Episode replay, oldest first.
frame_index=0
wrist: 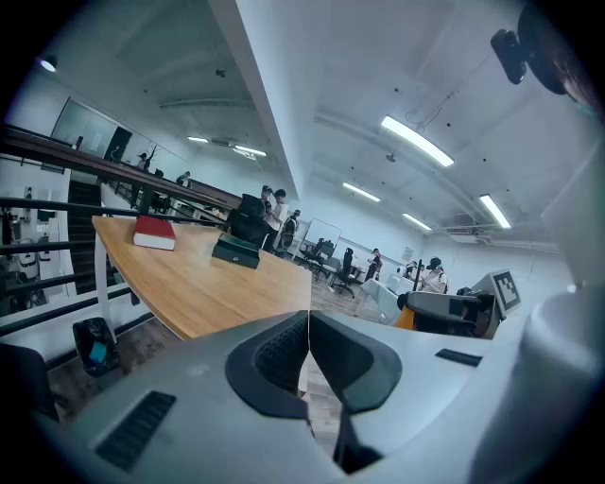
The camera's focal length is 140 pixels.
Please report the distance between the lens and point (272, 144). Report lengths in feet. I'd estimate 6.4 feet.
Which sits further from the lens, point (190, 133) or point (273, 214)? Point (190, 133).
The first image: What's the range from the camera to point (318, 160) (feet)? Approximately 13.5 feet.
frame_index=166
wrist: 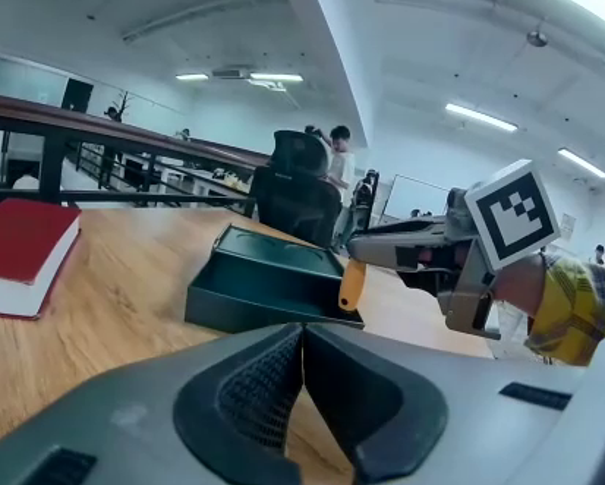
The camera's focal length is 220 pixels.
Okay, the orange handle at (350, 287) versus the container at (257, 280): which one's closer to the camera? The orange handle is closest.
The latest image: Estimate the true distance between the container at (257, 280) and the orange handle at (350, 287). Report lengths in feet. Close to 0.6 feet.
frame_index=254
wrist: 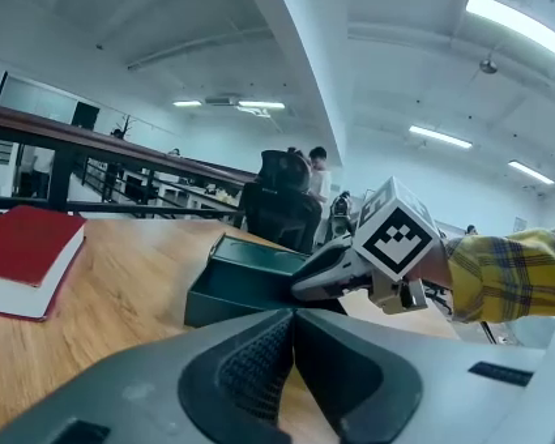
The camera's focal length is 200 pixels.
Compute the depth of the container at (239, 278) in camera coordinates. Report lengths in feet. 1.2 feet from the camera.
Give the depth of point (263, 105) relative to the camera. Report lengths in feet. I'd say 13.0 feet.
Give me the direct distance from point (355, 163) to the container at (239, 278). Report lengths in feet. Around 15.3 feet, point to point.
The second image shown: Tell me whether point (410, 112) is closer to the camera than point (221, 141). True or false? True.
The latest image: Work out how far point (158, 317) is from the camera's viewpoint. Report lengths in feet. Around 0.8 feet.
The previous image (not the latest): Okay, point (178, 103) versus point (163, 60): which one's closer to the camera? Going with point (163, 60).
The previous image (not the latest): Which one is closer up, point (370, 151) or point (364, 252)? The closer one is point (364, 252).
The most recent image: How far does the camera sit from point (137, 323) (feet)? Maybe 0.7 feet.
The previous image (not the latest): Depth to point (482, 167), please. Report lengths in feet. I'd estimate 11.7 feet.
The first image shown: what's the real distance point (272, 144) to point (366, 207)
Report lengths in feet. Roughly 13.6 feet.
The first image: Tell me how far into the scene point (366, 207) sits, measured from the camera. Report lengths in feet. Close to 16.5 feet.
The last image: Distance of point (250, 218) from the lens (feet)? About 3.6 feet from the camera.
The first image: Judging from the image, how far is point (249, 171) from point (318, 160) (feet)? Around 8.4 feet, point to point.
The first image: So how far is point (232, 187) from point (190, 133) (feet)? I'd say 9.3 feet.
